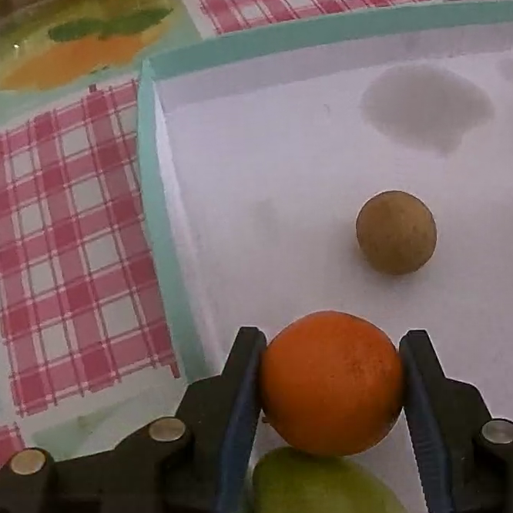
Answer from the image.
Against the orange at (329, 374), in depth from the camera, the small brown fruit at (397, 235) is farther.
In image terms, the vertical direction the orange at (329, 374) must move to reach the small brown fruit at (397, 235) is up.
